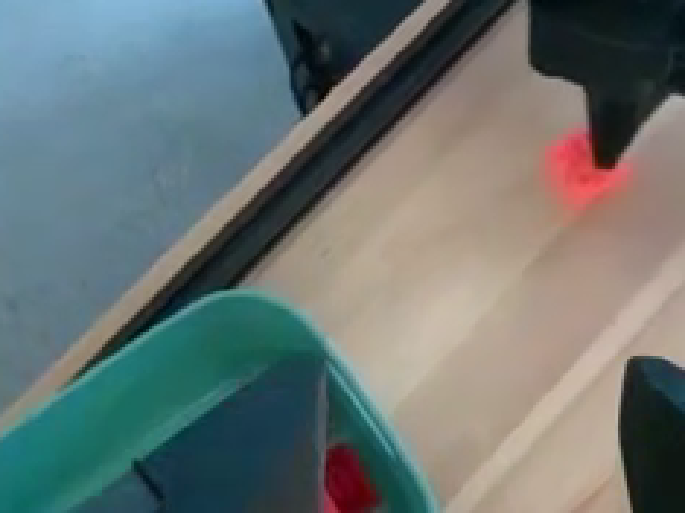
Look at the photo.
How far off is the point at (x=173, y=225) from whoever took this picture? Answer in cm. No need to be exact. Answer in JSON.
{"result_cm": 137}
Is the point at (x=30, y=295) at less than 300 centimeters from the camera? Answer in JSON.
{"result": true}
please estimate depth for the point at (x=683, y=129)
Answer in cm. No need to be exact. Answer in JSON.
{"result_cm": 48}
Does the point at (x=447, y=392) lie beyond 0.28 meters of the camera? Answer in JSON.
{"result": true}
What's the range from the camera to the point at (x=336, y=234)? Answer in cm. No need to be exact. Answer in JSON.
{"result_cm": 48}
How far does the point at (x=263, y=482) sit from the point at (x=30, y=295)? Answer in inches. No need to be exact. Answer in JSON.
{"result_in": 54}
